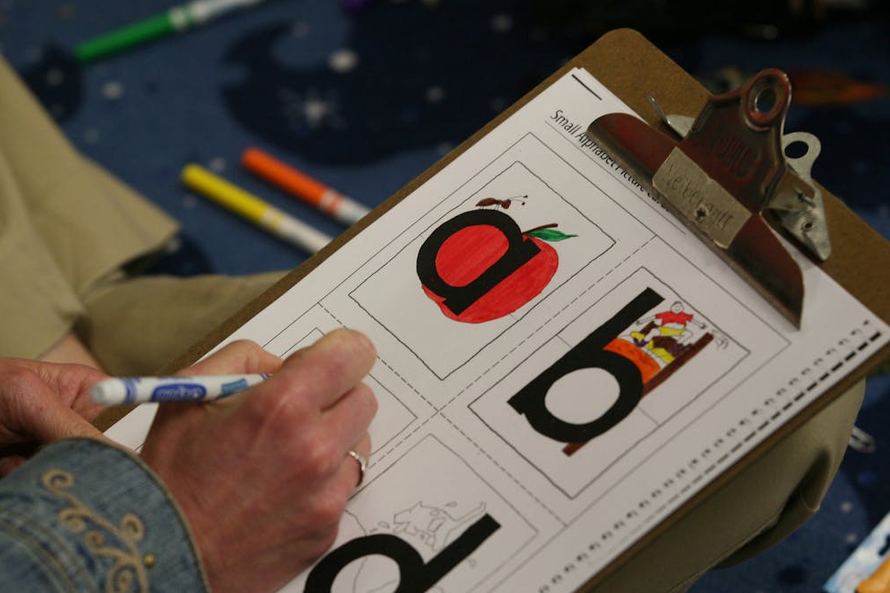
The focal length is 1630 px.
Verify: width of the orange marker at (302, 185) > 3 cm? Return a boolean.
False
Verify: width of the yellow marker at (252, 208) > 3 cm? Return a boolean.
False
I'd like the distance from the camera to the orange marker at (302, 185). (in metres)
0.843 m
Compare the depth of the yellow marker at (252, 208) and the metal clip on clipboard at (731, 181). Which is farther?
The yellow marker
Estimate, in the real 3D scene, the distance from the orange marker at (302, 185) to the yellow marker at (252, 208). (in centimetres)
2.8 cm
